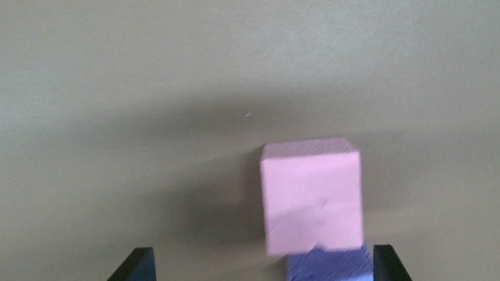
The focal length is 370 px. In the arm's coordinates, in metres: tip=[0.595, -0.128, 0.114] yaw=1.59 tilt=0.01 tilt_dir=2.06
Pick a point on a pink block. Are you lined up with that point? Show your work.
Pink block: pixel (311, 175)
Spot straight below the gripper: (269, 202)
Gap right in the picture ≈ 0.025 m
Gap up in the picture ≈ 0.017 m
Picture right, in the arm's axes = (cos(yaw), sin(yaw)) = (cos(1.59), sin(1.59)) = (-0.019, 1.000)
Picture up, in the arm's axes = (-sin(yaw), cos(yaw)) = (-1.000, -0.019)
Move = gap right × picture right + gap up × picture up = 0.025 × (-0.019, 1.000) + 0.017 × (-1.000, -0.019) = (-0.017, 0.025) m
Target = tip + move = (0.595, -0.128) + (-0.017, 0.025) = (0.578, -0.103) m
Length of the move = √((-0.017)² + 0.025²) = 0.030 m
Lined up (within 0.02 m)? 0.030 ≥ 0.02, so no
